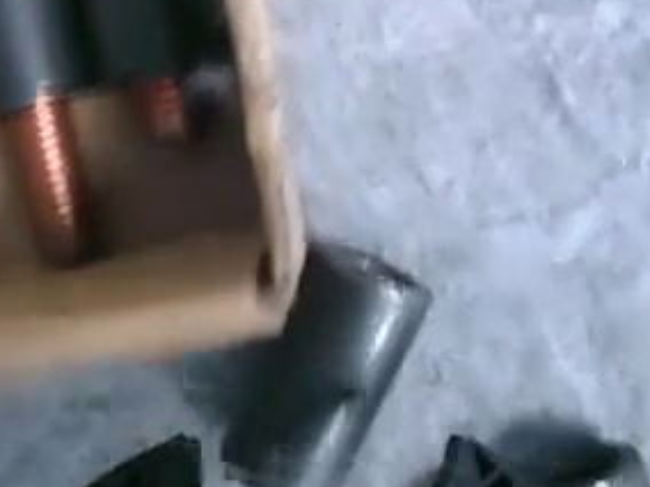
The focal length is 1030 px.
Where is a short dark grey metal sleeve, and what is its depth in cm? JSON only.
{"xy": [326, 376], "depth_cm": 13.5}
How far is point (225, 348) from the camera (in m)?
0.151
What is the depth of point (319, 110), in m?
0.145
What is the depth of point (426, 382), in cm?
14.9
